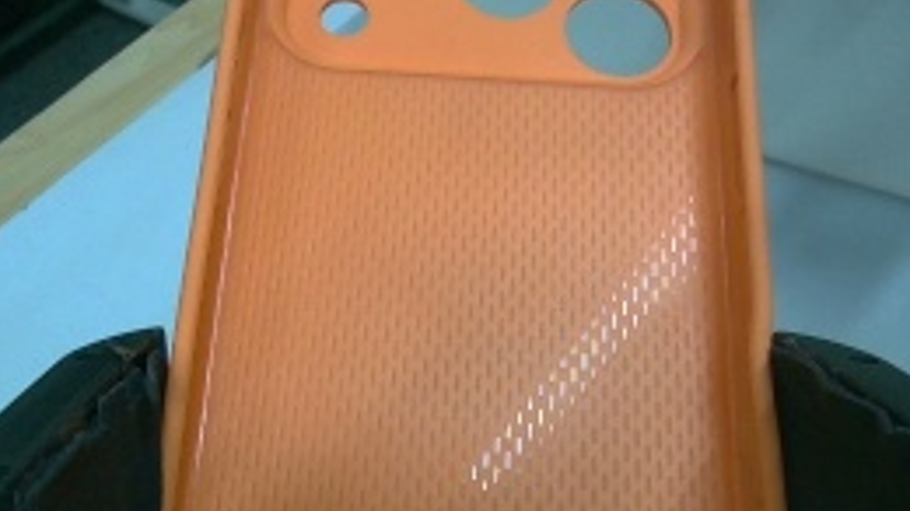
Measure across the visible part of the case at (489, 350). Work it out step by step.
Actual size ≈ 6.9 cm
Opposite edges: (176, 350), (768, 350)
Size in the image = 768 − 176 = 592 px
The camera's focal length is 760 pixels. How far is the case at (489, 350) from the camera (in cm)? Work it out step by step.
Depth = focal length × actual size / size in the image = 760 × 6.9 / 592 = 8.9 cm
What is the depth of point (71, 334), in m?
0.311
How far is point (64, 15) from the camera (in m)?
1.760
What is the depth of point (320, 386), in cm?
9.5
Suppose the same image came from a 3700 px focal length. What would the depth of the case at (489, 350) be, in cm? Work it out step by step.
Depth = focal length × actual size / size in the image = 3700 × 6.9 / 592 = 43.1 cm
